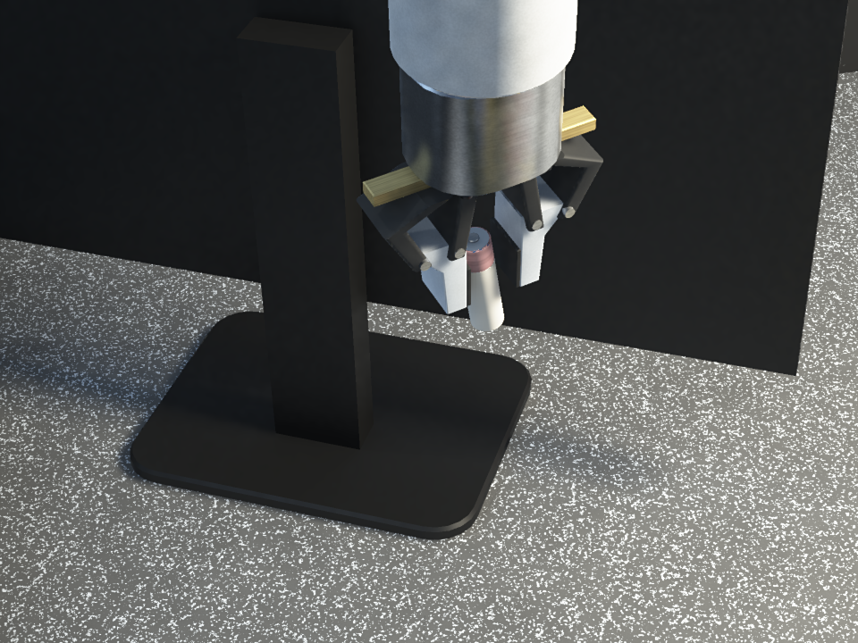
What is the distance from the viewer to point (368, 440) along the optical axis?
1.034m

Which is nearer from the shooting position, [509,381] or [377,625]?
[377,625]

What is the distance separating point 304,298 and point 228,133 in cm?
10.3

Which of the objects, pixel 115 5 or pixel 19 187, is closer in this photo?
pixel 115 5

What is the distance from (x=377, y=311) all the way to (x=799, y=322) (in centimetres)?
34.2

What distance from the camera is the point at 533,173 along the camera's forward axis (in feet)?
2.079

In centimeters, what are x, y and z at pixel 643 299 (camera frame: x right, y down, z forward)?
(11.7, -1.2, 93.0)

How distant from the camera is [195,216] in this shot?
99.4cm

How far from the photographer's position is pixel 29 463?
1039 millimetres

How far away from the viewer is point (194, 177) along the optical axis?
977 mm

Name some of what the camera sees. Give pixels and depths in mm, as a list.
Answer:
- battery (483,282): 692 mm

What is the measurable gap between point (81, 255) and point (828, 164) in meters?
0.564

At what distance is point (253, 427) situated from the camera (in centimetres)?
104.6

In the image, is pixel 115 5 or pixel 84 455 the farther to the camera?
pixel 84 455

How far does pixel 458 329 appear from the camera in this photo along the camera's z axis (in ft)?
3.733

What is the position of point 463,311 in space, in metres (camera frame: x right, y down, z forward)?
(0.020, -0.006, 0.974)

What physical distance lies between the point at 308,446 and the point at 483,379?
0.124m

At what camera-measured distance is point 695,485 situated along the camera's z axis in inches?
39.78
